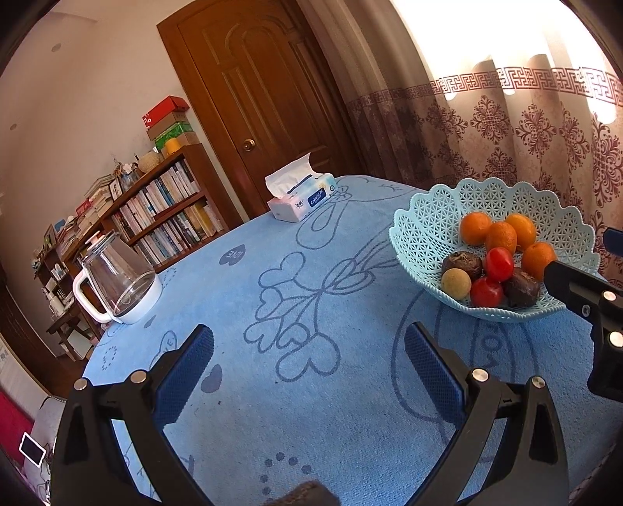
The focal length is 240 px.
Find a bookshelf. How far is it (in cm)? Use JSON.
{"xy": [163, 209], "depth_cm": 122.3}
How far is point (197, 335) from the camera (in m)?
0.10
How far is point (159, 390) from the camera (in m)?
0.06
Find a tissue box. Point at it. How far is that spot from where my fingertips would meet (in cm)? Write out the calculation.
Where the fingertips would meet: at (309, 319), depth ≈ 13.1 cm
Tissue box: at (302, 199), depth ≈ 45.9 cm
Ahead = object depth − fingertip depth = 45.9 − 13.1 = 32.8 cm
Right of the fingertips ≈ -1.4 cm
Down from the fingertips ≈ -14.7 cm
Total distance = √(ahead² + right² + down²) = √(32.8² + (-1.4)² + (-14.7)²) = 36.0 cm
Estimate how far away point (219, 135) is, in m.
1.21
